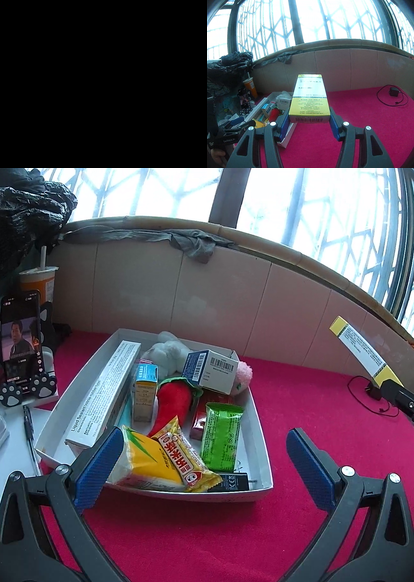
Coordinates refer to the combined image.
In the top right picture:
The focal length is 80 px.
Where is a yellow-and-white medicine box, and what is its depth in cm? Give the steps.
Location: (309, 98)
Endpoints: (292, 98), (327, 98)
Apparent size = 327 − 292 = 35 px
Actual size ≈ 5.2 cm
Depth = focal length × actual size / apparent size = 80 × 5.2 / 35 = 11.9 cm
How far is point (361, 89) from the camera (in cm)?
43.0
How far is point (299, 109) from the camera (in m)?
0.098
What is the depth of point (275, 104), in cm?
39.8
